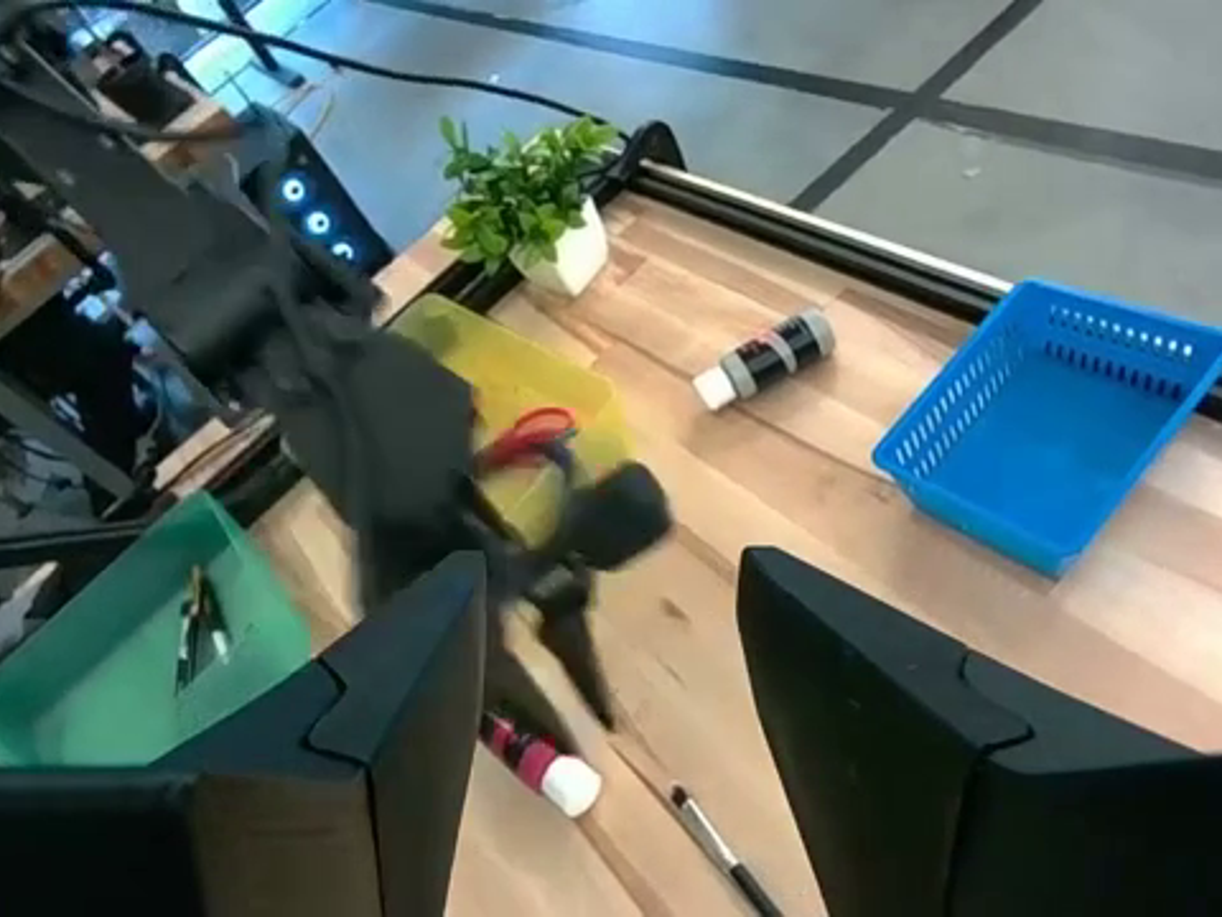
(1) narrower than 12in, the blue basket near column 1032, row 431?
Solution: yes
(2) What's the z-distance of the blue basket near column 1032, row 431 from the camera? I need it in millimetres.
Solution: 485mm
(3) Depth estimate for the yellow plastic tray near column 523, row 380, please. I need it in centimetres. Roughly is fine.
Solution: 69cm
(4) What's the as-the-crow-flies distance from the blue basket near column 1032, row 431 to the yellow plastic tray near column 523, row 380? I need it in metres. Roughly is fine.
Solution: 0.37m
